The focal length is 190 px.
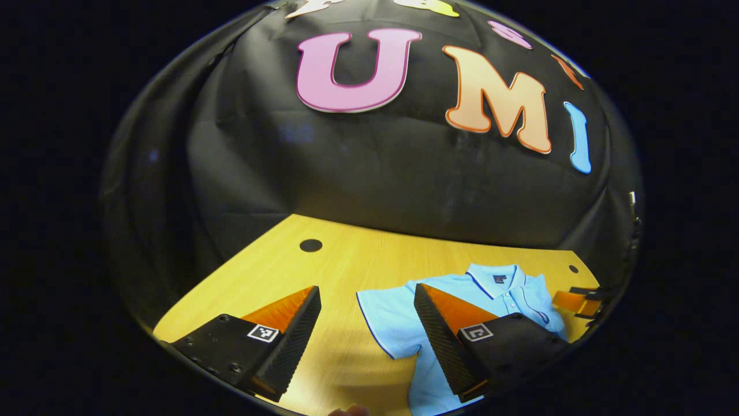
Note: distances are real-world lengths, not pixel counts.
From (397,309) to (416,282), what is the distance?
74 mm

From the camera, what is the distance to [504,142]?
32.1 cm

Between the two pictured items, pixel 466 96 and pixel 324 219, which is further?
pixel 324 219

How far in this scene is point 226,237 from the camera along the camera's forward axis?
500mm

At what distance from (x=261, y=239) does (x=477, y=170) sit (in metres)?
0.537

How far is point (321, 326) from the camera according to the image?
205mm

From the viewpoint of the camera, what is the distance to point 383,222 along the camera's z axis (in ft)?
1.527

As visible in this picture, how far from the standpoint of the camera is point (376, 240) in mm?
430

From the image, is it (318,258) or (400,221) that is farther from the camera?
(400,221)

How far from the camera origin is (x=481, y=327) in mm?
62

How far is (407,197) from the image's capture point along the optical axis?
424 mm

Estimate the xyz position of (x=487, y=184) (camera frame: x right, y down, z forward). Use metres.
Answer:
(0.282, -0.073, 0.375)

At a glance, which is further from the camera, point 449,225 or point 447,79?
point 449,225

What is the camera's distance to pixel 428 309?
0.353ft

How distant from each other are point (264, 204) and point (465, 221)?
0.552 meters

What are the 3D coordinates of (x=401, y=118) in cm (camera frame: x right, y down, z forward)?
(6.7, -22.3, 34.3)

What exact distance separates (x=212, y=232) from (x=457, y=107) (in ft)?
2.840

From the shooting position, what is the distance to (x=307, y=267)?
0.319 meters

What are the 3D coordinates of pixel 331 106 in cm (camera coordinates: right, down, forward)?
(-8.6, -26.8, 34.4)

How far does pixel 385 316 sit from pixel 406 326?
36mm

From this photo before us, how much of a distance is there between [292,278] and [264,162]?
34.9 centimetres
